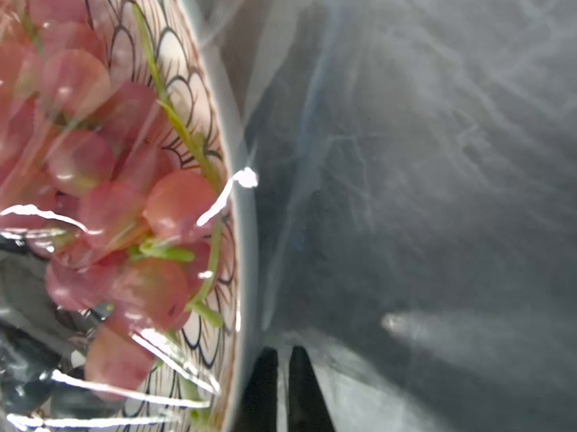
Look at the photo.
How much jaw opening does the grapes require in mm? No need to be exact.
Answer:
18 mm
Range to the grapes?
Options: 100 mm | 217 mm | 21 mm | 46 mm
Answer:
100 mm
